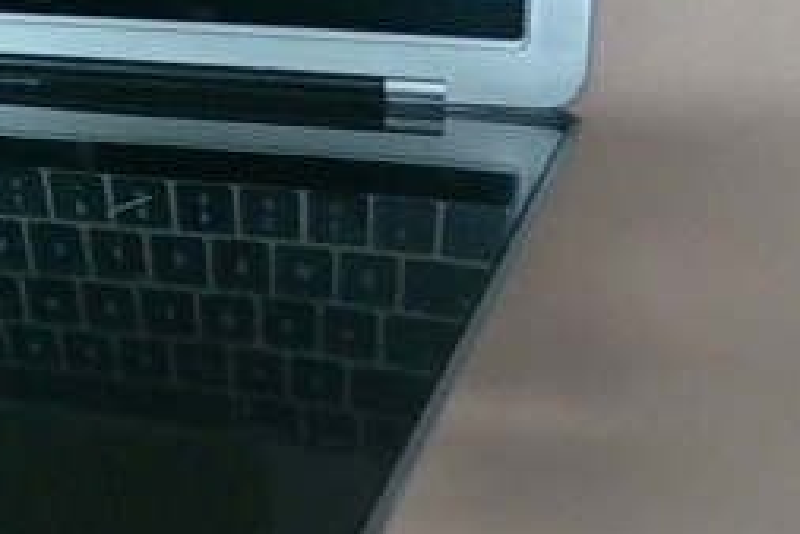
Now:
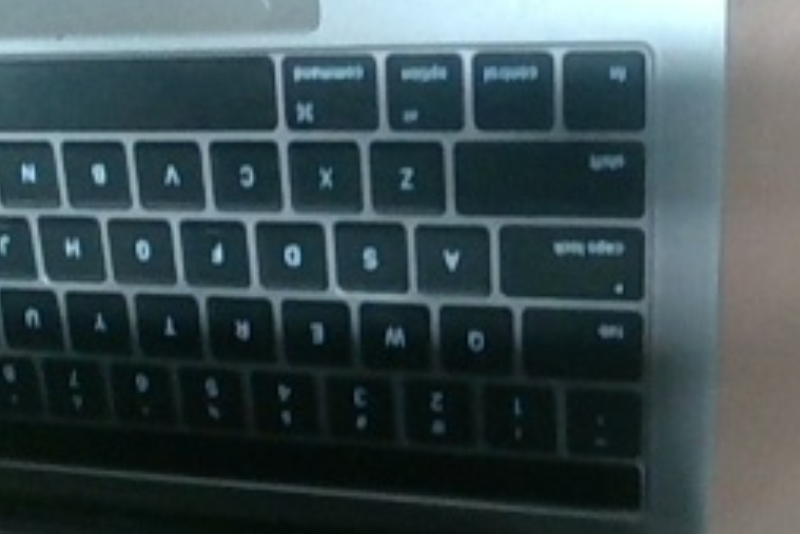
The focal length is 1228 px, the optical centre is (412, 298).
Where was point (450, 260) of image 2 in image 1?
out of view
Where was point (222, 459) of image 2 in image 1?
[123, 0]
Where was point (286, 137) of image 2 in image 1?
out of view
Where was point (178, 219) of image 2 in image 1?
out of view
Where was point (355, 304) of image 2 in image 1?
out of view
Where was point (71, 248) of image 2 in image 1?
out of view
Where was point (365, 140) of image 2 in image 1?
out of view
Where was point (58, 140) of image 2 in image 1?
out of view
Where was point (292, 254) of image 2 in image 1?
out of view
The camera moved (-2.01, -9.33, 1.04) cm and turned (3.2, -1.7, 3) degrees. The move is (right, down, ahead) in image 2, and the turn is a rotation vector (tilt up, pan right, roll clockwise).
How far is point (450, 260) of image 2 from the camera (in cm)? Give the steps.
In image 1: out of view, so can't triangulate
Depth ≈ 27.1 cm
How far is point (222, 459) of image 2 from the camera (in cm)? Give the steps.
In image 1: (123, 0)
Lens distortion: small
With the camera's turn undone = (123, 0) rotated by (-3.2, 1.7, -3) degrees = (151, 88)
Disparity in y = 88 − 459 = -371 px
Pixels from centre = 88 − 298 = -210 px
Depth = (focal length × move down − pixels from centre × move ahead) / disparity = (1228 × (-9.33) − (-210) × 1.04) / (-371) = (-11457.24 − (-218.4)) / (-371) = -11238.84 / (-371) = 30.3 cm
